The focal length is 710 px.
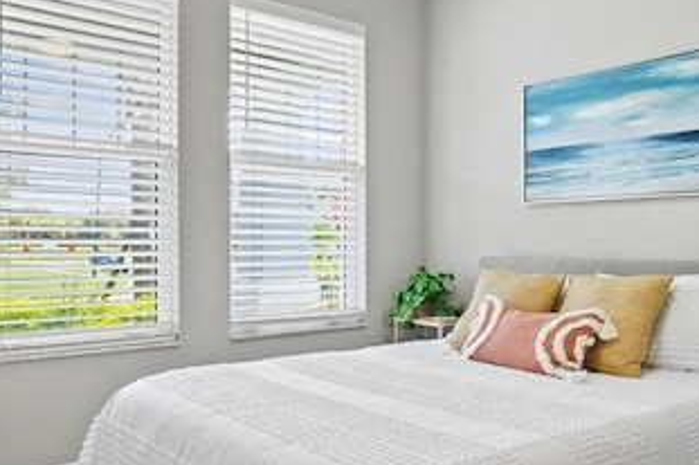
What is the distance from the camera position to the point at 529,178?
3.84m

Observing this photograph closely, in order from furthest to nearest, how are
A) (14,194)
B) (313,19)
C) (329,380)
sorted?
(313,19), (14,194), (329,380)

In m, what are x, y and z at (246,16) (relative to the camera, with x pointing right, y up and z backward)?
(-0.53, 1.13, -3.80)

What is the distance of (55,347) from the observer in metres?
3.19

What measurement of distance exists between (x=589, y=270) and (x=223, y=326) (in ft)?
6.09

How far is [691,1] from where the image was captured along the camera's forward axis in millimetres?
3158

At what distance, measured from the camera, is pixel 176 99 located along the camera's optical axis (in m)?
3.53

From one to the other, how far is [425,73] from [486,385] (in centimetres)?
263

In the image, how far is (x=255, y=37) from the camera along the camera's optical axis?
3.84m

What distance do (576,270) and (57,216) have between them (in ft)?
8.00

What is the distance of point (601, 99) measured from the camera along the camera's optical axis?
11.4 ft

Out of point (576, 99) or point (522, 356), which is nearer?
point (522, 356)

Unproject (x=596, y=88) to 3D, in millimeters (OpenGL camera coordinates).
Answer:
(1232, 712, -3491)

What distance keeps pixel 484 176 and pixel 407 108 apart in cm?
71

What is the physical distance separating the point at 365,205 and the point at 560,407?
235cm

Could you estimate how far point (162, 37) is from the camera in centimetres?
352

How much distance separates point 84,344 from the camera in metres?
3.26

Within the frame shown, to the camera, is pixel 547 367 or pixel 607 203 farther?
pixel 607 203

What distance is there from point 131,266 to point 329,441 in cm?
193

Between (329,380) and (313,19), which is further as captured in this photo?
(313,19)

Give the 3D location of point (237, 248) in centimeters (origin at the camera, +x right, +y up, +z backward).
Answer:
(-58, -8, -375)

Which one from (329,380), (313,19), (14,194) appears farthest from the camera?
(313,19)

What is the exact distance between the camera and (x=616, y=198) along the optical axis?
342cm
